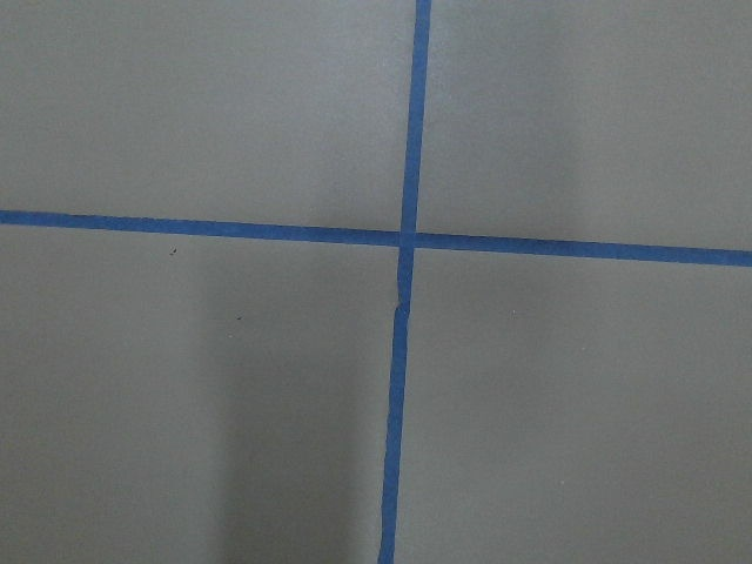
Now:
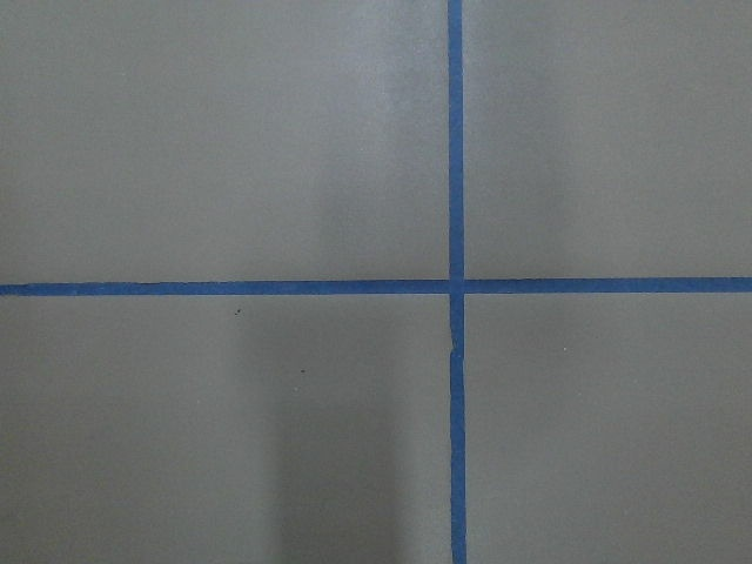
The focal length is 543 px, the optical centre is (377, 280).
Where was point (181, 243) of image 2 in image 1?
[118, 175]
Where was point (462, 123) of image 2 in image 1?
[425, 68]
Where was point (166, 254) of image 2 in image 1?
[101, 185]
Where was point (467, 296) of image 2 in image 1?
[417, 250]
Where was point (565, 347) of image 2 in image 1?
[514, 309]
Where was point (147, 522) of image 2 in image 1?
[63, 467]
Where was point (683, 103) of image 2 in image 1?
[655, 65]
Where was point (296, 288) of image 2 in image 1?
[238, 231]
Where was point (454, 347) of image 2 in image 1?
[399, 303]
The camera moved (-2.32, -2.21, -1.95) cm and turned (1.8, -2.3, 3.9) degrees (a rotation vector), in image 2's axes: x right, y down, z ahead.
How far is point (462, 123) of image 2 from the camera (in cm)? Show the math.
In image 1: (425, 68)
Lens distortion: small
Corrected for the turn = (425, 68) rotated by (-1.8, 2.3, -3.9) degrees = (432, 83)
Parallax in y = 83 - 123 = -40 px
Pixels from centre = 83 - 280 = -197 px
Depth = (focal length * move down - pixels from centre * move ahead) / parallax = (543 * (-2.21) - (-197) * (-1.95)) / (-40) = (-1200.03 - 384.15) / (-40) = -1584.18 / (-40) = 39.6 cm
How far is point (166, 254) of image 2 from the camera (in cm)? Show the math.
In image 1: (101, 185)
Lens distortion: small
Corrected for the turn = (101, 185) rotated by (-1.8, 2.3, -3.9) degrees = (124, 222)
Parallax in x = 124 - 166 = -42 px
Pixels from centre = 124 - 377 = -253 px
Depth = (focal length * move right - pixels from centre * move ahead) / parallax = (543 * (-2.32) - (-253) * (-1.95)) / (-42) = (-1259.76 - 493.35) / (-42) = -1753.11 / (-42) = 41.7 cm
